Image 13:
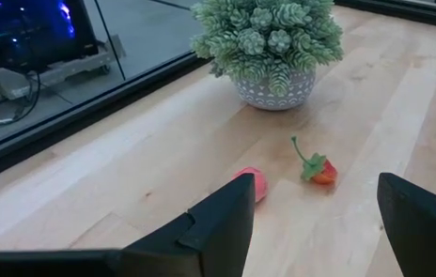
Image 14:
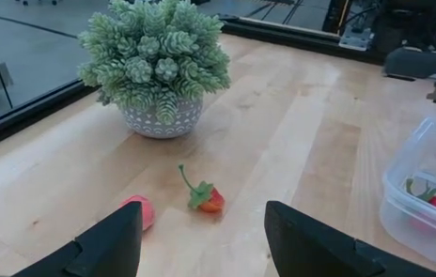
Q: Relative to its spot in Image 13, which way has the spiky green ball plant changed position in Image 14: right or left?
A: left
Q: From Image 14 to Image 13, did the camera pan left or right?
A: left
